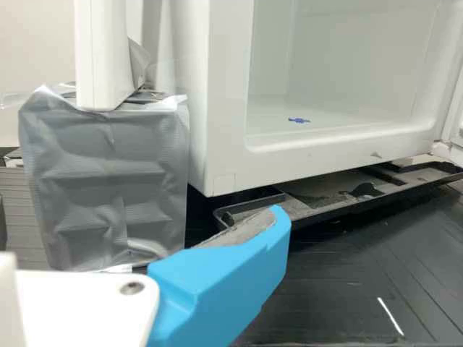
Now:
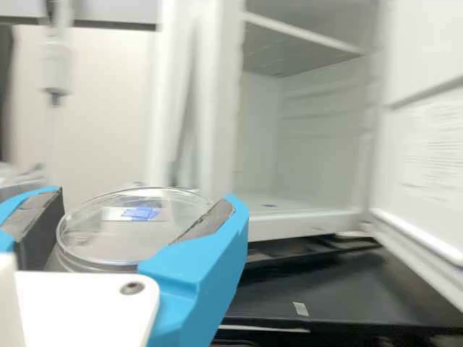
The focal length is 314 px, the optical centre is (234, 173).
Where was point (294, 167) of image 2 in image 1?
[326, 62]
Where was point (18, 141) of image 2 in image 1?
out of view
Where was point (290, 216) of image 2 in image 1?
[340, 138]
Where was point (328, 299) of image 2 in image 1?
[425, 285]
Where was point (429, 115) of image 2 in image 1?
out of view
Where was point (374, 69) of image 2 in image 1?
out of view
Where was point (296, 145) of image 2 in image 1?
[331, 28]
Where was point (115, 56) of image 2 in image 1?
out of view
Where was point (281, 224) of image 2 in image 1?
[327, 152]
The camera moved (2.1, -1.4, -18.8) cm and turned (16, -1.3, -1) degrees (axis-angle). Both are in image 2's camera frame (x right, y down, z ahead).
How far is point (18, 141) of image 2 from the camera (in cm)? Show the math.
Same point in image 1: out of view, so can't triangulate
Depth ≈ 114.9 cm
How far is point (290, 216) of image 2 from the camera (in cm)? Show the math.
Same point in image 1: (340, 138)
Lens distortion: small
Corrected for the turn = (340, 138) rotated by (-16, 1.3, 1) degrees = (349, 228)
Parallax in x = 349 - 290 = 59 px
Pixels from centre = 349 - 234 = 115 px
Depth = (focal length · move right - pixels from centre · move ahead) / parallax = (314 · 2.1 - 115 · (-18.8)) / 59 = (659.4 - (-2162)) / 59 = 2821.4 / 59 = 47.8 cm
